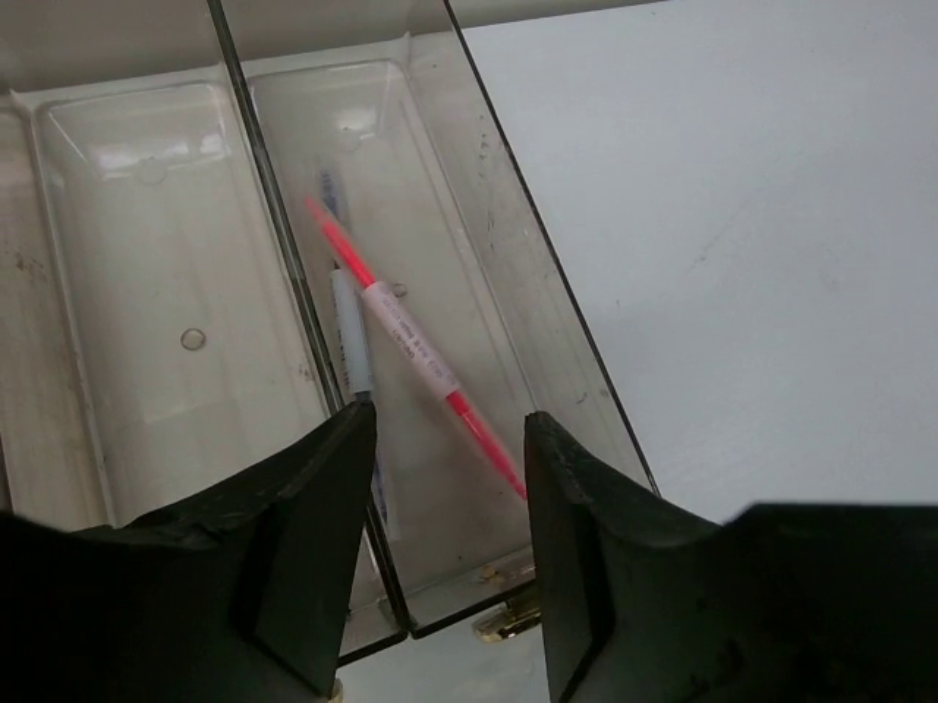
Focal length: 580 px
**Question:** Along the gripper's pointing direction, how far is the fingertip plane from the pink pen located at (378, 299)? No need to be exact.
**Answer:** Projected onto the approach axis, the distance from the fingertips to the pink pen located at (378, 299) comes to 0.08 m.

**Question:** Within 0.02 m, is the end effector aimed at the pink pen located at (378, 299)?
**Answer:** no

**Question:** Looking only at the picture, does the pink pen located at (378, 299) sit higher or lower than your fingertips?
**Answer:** The pink pen located at (378, 299) is higher in the picture.

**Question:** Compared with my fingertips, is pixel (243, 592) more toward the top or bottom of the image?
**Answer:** Pixel (243, 592) is closer to the bottom edge than the fingertips.

